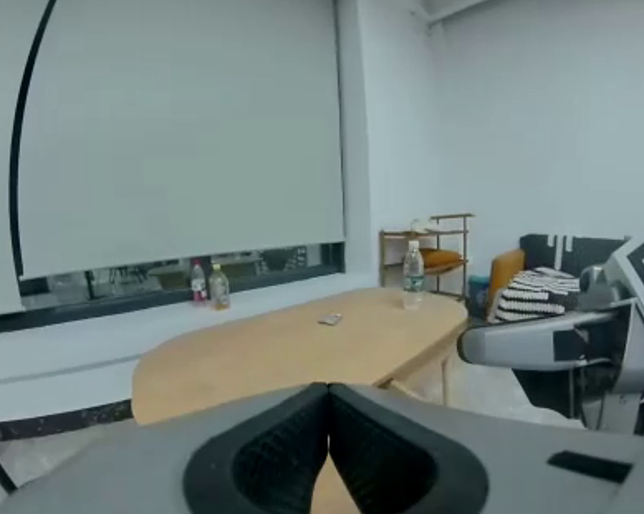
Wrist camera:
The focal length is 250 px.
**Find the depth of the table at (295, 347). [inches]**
About 24 inches.

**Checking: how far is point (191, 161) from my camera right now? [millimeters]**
1076 millimeters, roughly.

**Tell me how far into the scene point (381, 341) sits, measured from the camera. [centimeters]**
Estimated at 61 centimeters.

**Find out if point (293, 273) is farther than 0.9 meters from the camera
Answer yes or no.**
Yes

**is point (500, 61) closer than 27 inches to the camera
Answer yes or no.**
No

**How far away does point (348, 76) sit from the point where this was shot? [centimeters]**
Depth: 149 centimeters.

